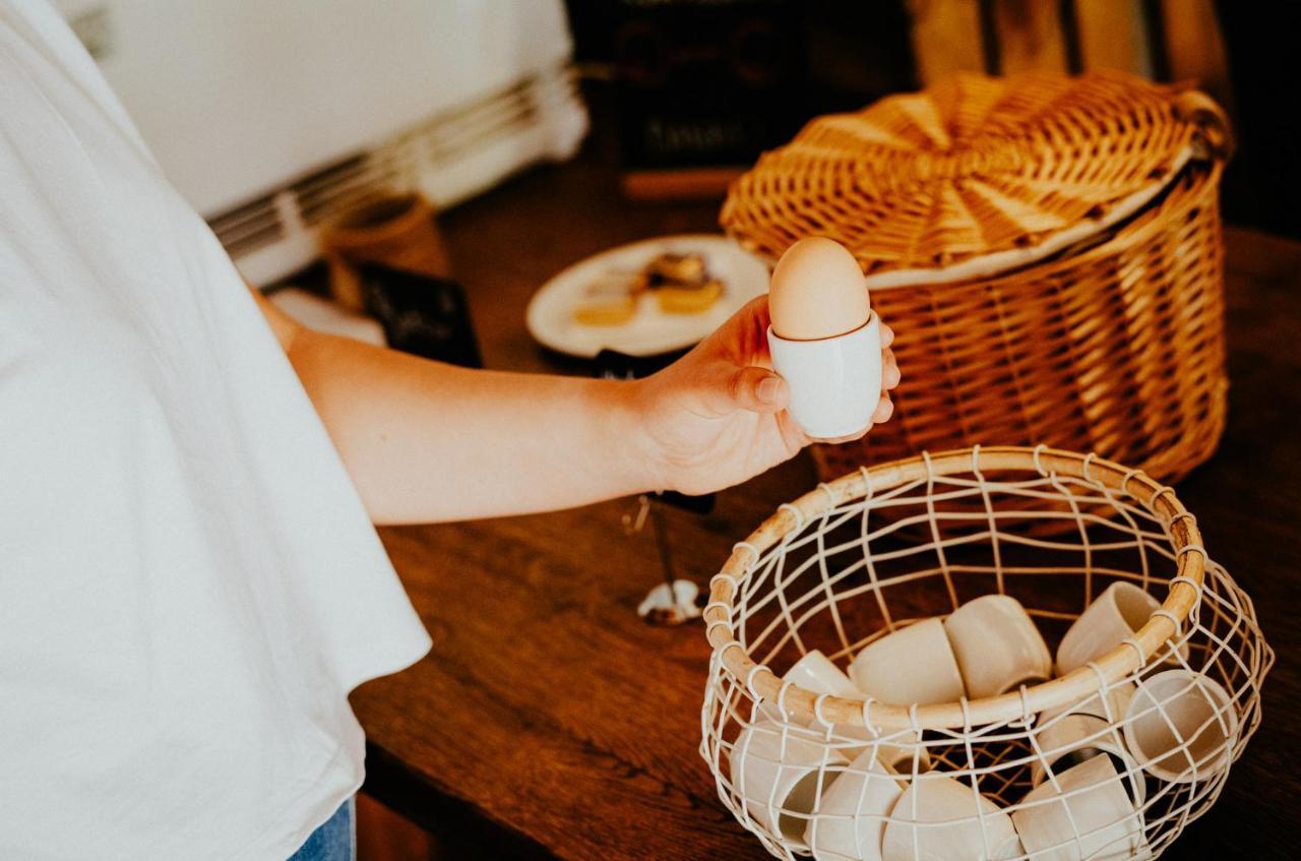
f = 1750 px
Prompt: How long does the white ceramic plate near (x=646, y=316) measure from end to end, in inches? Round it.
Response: 7 inches.

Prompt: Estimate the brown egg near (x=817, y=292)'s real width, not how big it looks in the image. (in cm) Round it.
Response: 4 centimeters.

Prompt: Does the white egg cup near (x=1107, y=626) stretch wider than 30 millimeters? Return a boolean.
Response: True

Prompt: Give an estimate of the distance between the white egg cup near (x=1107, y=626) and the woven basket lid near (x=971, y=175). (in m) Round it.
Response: 0.30 meters.

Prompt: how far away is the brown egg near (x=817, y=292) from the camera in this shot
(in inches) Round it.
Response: 30 inches.

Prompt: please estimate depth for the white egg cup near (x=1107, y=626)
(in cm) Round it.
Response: 81 centimeters.

